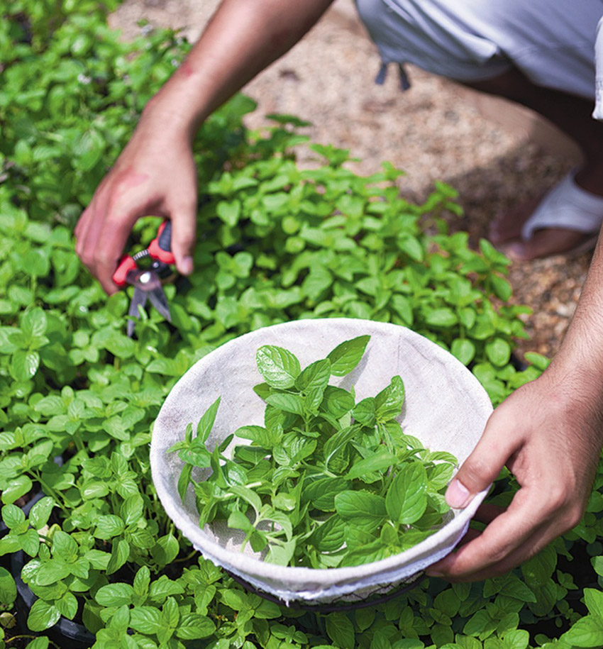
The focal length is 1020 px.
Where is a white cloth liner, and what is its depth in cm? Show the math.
Pixel: (423, 418)
Edges: (153, 480), (488, 398)
Span in the image = sqrt((488 - 153)^2 + (480 - 398)^2) = 345 px
Physical span ≈ 25.4 cm
Depth = focal length * physical span / span in the image = 1020 * 25.4 / 345 = 75.1 cm
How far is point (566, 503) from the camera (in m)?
0.668
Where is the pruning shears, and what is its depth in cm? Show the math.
Pixel: (148, 274)
Edges: (130, 337), (164, 220)
Span in the image = sqrt((164 - 130)^2 + (337 - 220)^2) = 122 px
Physical span ≈ 10.7 cm
Depth = focal length * physical span / span in the image = 1020 * 10.7 / 122 = 89.5 cm
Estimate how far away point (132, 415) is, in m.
0.803
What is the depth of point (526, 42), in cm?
103.1
